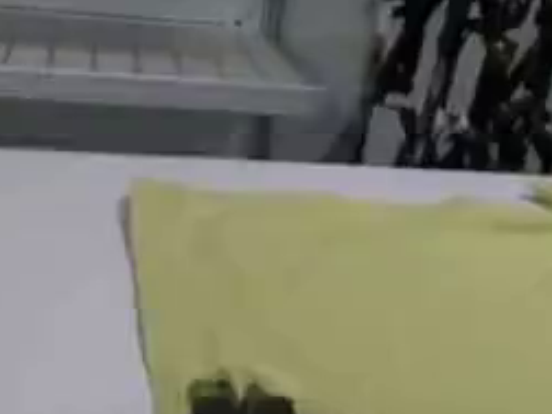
Prompt: Going by depth from the camera, is the point at <285, 345> the nearer one relative to the point at <423, 158>?
Options: No | Yes
Response: Yes

Prompt: Report the point-to-point distance between the point at <123, 171> and the point at <351, 147>.
Options: 35.2 centimeters | 25.1 centimeters | 17.9 centimeters | 49.4 centimeters
Response: 49.4 centimeters

Prompt: Measure how far the point at <285, 345> and the point at <73, 342> are from each other.
Options: 17.1 centimeters | 9.1 centimeters
Response: 9.1 centimeters

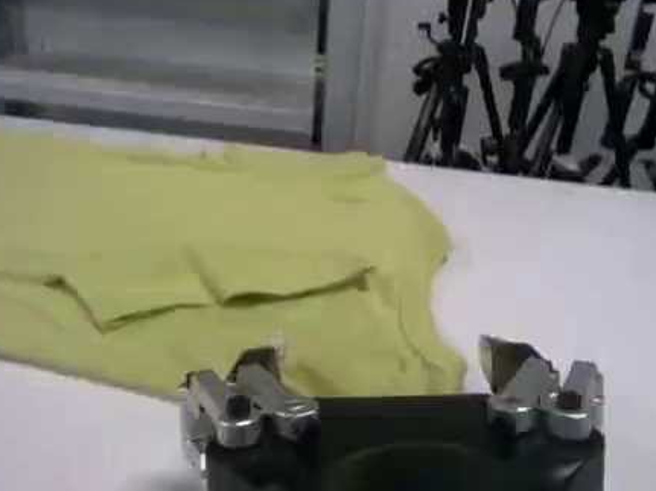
Prompt: Going by depth from the camera, is the point at <34, 288> the nearer one relative to the point at <159, 52>?
Options: Yes | No
Response: Yes

Prompt: Report the point-to-point distance between the point at <151, 190> and the point at <159, 52>.
Options: 110.7 centimeters | 221.9 centimeters | 444.8 centimeters
Response: 110.7 centimeters

Prompt: Measure how far the point at <405, 43> and the point at <349, 198> are from each other.
Options: 52.6 centimeters | 75.8 centimeters | 36.5 centimeters | 109.2 centimeters
Response: 109.2 centimeters

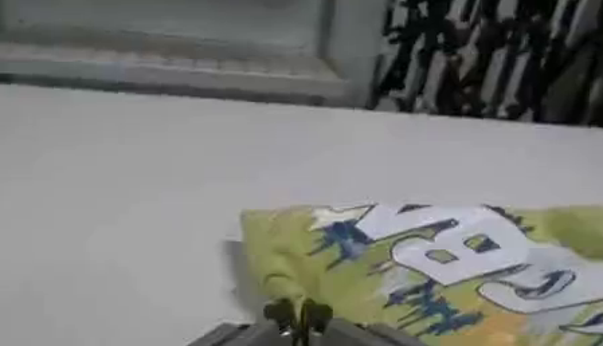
Prompt: Going by depth from the camera, is the point at <547, 128> the nearer one relative to the point at <73, 181>?
Options: Yes | No
Response: No

Prompt: Report the point-to-point distance between the point at <284, 11> and the point at <128, 195>.
Options: 111.4 centimeters | 214.0 centimeters | 30.2 centimeters | 58.0 centimeters
Response: 111.4 centimeters

Prompt: Measure how far the point at <402, 3> and the point at <547, 128> are from each other.
Options: 39.6 centimeters | 80.1 centimeters | 326.8 centimeters | 161.8 centimeters
Response: 80.1 centimeters

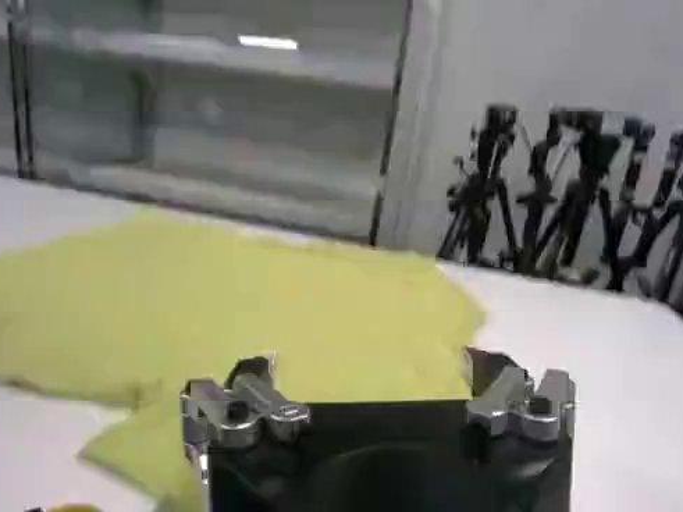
Prompt: Going by depth from the camera, is the point at <142, 352> the nearer one relative to the point at <456, 284>?
Options: Yes | No
Response: Yes

Prompt: Report the point-to-point distance between the point at <34, 326> and the point at <125, 112>.
Options: 132.6 centimeters | 192.3 centimeters | 63.1 centimeters | 91.5 centimeters
Response: 132.6 centimeters

Prompt: Measure how far the point at <501, 99> and the point at <456, 284> are from each other.
Options: 29.8 centimeters | 61.6 centimeters | 127.4 centimeters | 263.6 centimeters
Response: 127.4 centimeters

